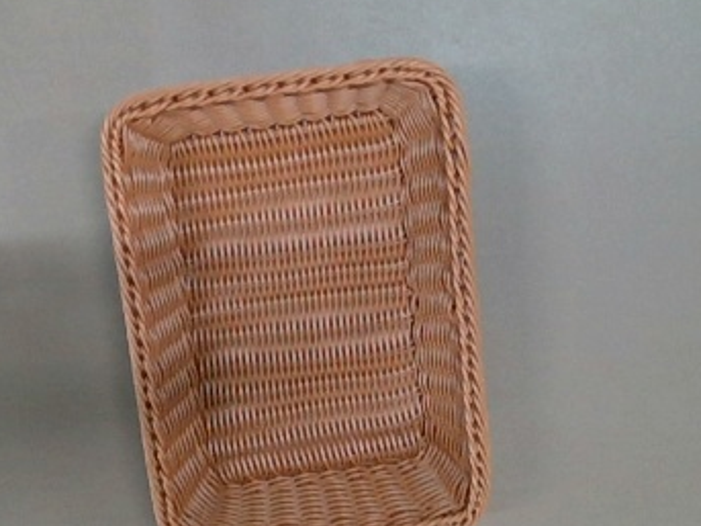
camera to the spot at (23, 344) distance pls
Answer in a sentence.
The spot at (23, 344) appears at a camera distance of 598 millimetres.

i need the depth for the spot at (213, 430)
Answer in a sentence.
The camera sees the spot at (213, 430) at a depth of 617 millimetres.

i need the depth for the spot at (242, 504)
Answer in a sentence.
The image puts the spot at (242, 504) at a depth of 609 millimetres.

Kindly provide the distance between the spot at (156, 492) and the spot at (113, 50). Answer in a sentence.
distance from the spot at (156, 492) to the spot at (113, 50) is roughly 324 millimetres

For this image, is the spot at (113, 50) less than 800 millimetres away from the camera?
yes

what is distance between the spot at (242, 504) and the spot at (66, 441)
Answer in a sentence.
The spot at (66, 441) lies at a distance from the spot at (242, 504) of about 149 millimetres.

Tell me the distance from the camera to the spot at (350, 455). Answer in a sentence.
The distance between the lens and the spot at (350, 455) is 626 millimetres.

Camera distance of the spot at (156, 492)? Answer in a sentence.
The distance from the camera to the spot at (156, 492) comes out to 562 millimetres.

